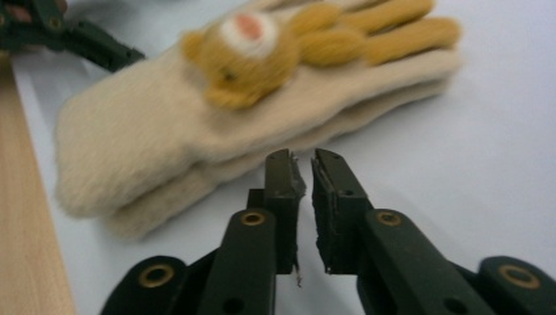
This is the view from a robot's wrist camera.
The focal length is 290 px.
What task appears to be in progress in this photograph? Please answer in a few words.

Handling a pair of gloves

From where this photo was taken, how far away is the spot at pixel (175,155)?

around 12.2 cm

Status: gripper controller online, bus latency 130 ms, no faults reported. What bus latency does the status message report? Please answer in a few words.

130 ms

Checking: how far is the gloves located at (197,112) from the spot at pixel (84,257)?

around 9.1 cm

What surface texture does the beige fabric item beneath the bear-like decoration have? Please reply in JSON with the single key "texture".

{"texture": "soft and fuzzy"}

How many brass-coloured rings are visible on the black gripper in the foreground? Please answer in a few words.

Four rings

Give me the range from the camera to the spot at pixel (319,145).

around 14.2 cm

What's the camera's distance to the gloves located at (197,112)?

around 12.8 cm

